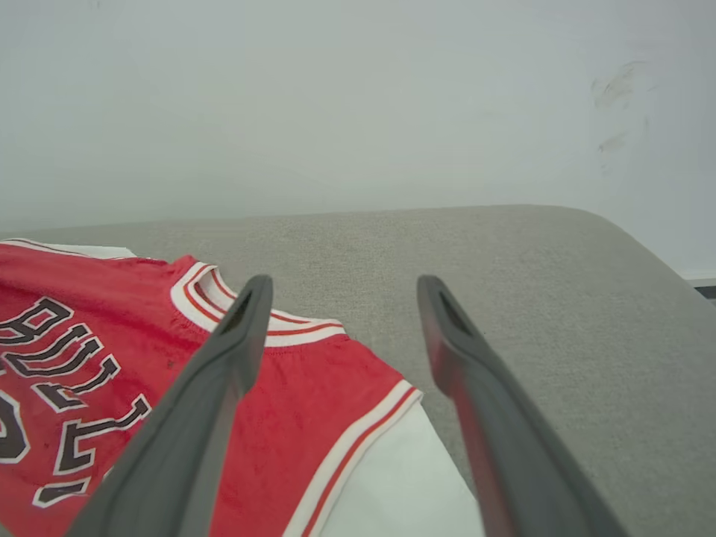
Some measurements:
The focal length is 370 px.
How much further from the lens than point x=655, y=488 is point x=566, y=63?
by 329 millimetres
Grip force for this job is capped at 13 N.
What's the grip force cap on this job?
13 N
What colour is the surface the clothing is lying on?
Grey
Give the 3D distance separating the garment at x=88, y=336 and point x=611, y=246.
roughly 491 millimetres
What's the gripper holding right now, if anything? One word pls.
Nothing
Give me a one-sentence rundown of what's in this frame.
Two gripper fingers extend over a grey surface with a red jersey with white trim lying on the left, and a pale wall behind.
